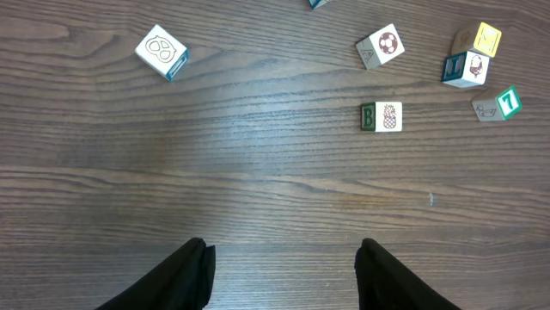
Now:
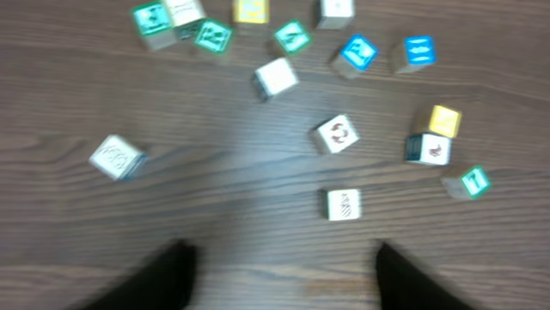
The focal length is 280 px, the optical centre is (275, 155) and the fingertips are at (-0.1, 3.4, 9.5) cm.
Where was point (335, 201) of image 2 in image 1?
[381, 113]
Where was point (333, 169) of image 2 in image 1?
[374, 85]
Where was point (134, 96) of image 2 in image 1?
out of view
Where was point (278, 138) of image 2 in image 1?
[323, 49]
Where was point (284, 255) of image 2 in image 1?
[324, 169]
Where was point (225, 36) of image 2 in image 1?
out of view
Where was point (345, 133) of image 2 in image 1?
[393, 43]
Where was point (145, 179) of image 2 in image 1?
[186, 83]
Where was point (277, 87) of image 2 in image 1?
out of view
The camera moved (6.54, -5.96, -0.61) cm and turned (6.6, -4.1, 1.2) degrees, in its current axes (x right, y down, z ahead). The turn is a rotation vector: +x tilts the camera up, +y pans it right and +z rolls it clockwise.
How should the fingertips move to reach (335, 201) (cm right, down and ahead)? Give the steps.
Match in image 1: (381, 113)
Lens distortion: small
Corrected for the turn = (381, 113) rotated by (-6.6, 4.1, -1.2) degrees = (403, 142)
Shift in x = 403 - 335 = 68 px
Pixels from centre = 403 - 275 = 128 px
Depth = (focal length · move right - pixels from centre · move ahead) / shift = (280 · 6.54 - 128 · (-0.61)) / 68 = (1831.2 - (-78.08)) / 68 = 1909.28 / 68 = 28.1 cm
Right of the camera = (x - centre x) · depth / focal length = (335 - 275) · 28.1 / 280 = 6.0 cm
Down from the camera = (y - centre y) · depth / focal length = (201 - 155) · 28.1 / 280 = 4.6 cm
Offset = (right, down, depth) - fingertips = (6.0, 4.6, 28.1) - (-0.1, 3.4, 9.5) = (6.1, 1.2, 18.6) cm
Between the fingers? no
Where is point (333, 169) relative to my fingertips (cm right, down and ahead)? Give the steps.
Match in image 1: (374, 85)
Lens distortion: small
Corrected for the turn = (374, 85) rotated by (-6.6, 4.1, -1.2) degrees = (393, 115)
Shift in x = 393 - 333 = 60 px
Pixels from centre = 393 - 275 = 118 px
Depth = (focal length · move right - pixels from centre · move ahead) / shift = (280 · 6.54 - 118 · (-0.61)) / 60 = (1831.2 - (-71.98)) / 60 = 1903.18 / 60 = 31.7 cm
Right of the camera = (x - centre x) · depth / focal length = (333 - 275) · 31.7 / 280 = 6.6 cm
Down from the camera = (y - centre y) · depth / focal length = (169 - 155) · 31.7 / 280 = 1.6 cm
Offset = (right, down, depth) - fingertips = (6.6, 1.6, 31.7) - (-0.1, 3.4, 9.5) = (6.7, -1.8, 22.2) cm
Between the fingers? no
